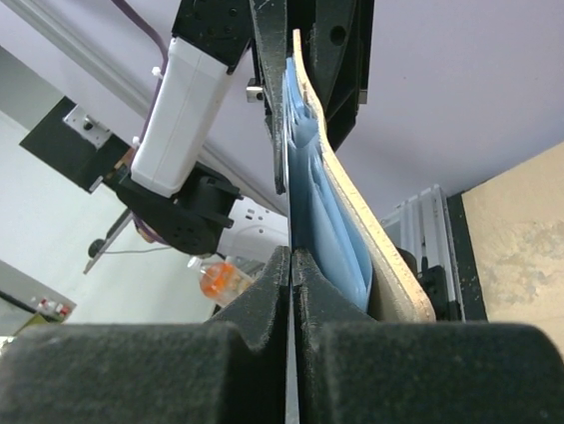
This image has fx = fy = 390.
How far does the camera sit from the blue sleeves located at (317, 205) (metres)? 0.134
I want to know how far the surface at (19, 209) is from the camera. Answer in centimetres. 251.0
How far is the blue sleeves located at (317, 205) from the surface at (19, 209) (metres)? 2.909
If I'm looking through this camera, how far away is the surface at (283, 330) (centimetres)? 7.7
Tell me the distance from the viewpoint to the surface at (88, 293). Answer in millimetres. 2568
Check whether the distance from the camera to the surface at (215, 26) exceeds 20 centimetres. Yes.
